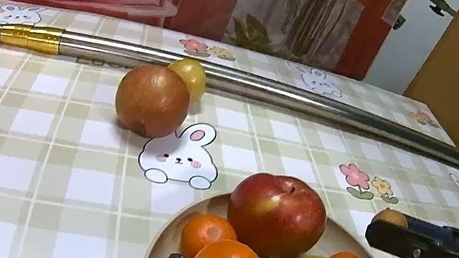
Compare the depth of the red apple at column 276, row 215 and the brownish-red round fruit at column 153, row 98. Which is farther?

the brownish-red round fruit

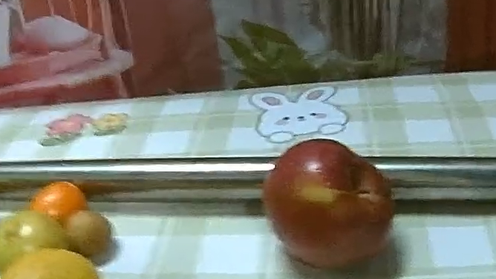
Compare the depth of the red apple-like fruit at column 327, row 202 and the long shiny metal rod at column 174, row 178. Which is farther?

the long shiny metal rod

